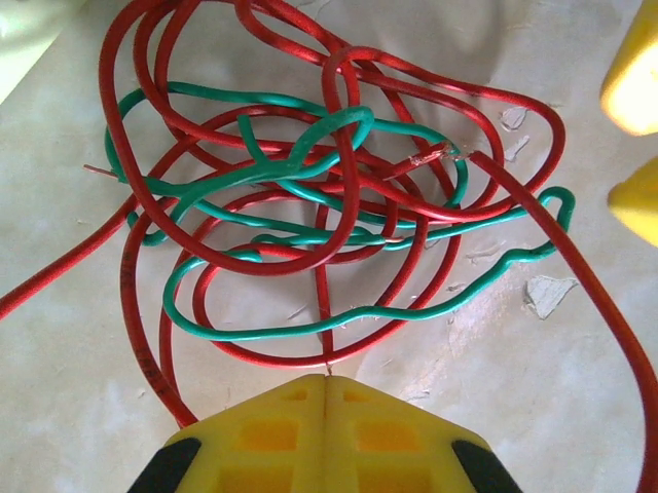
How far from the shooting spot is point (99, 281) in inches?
4.60

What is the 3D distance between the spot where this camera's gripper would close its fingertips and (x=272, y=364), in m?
0.03

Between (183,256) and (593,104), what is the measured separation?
0.14 meters

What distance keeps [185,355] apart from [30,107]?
0.278ft

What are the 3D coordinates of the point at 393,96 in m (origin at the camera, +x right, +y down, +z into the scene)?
(0.021, -0.046, 0.120)

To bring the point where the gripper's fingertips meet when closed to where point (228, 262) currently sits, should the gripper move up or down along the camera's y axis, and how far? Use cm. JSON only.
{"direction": "up", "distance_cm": 3.1}

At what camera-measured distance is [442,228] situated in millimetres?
120

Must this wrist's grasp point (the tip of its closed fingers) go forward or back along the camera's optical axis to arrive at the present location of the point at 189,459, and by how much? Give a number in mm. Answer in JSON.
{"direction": "back", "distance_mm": 35}

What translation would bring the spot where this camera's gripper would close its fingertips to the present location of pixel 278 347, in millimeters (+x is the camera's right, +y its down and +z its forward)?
(-14, -5, 27)

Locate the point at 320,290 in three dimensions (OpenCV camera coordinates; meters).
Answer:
(-0.001, 0.012, 0.120)

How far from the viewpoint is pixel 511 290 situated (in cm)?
12.7

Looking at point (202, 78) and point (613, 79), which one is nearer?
point (613, 79)

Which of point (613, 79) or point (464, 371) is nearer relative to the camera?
point (613, 79)

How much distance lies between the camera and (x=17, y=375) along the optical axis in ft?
0.38

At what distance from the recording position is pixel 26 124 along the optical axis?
115 mm

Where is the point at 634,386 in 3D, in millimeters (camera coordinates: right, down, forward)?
(101, 44, 129)

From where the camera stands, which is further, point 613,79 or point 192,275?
point 192,275

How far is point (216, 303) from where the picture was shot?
119 millimetres

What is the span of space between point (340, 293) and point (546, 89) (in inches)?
3.63

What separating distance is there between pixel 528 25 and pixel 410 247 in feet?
0.27

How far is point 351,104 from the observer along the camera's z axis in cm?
10.9

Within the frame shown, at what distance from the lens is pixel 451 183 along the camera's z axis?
12.5cm

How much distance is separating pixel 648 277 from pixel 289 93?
0.13 m

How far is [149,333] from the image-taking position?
11.8cm

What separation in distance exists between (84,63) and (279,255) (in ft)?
0.26
